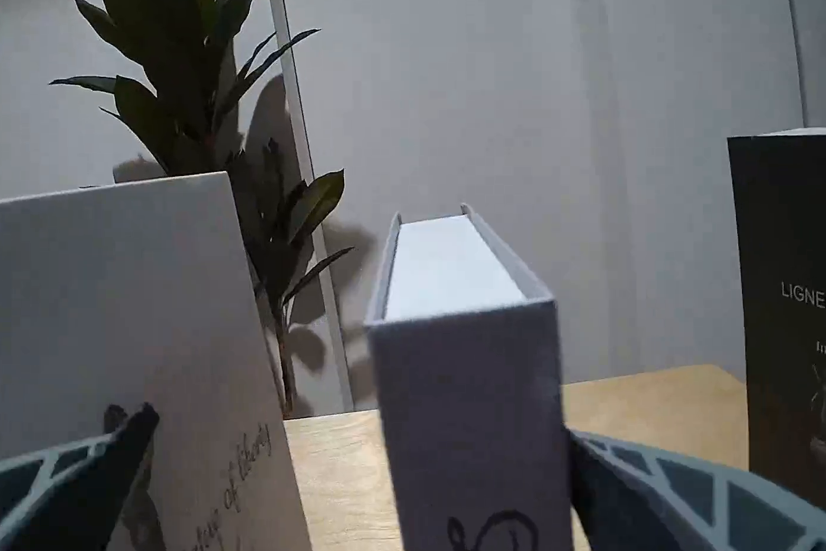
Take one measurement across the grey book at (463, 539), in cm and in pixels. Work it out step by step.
True span ≈ 2.9 cm
Edge pixels: (403, 544), (570, 531)
Span in pixels = √((570 − 403)² + (544 − 531)²) = 168 px
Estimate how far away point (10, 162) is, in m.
1.68
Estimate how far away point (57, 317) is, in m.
0.13
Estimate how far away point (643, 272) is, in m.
1.43
